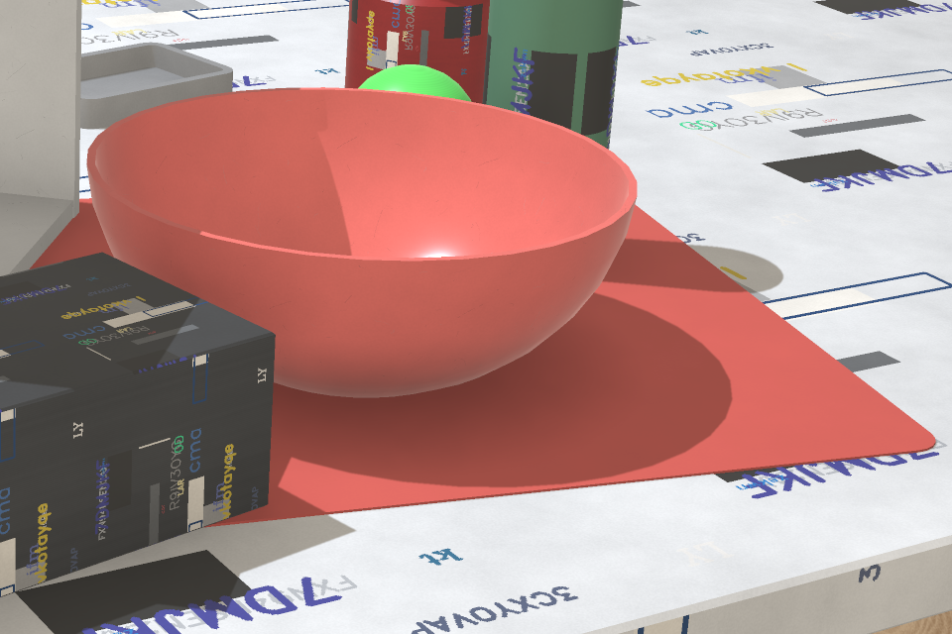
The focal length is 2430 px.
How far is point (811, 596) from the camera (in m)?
0.76
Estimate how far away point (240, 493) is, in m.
0.76
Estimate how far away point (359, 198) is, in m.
0.96
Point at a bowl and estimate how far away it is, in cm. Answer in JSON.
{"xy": [366, 205], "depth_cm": 96.1}
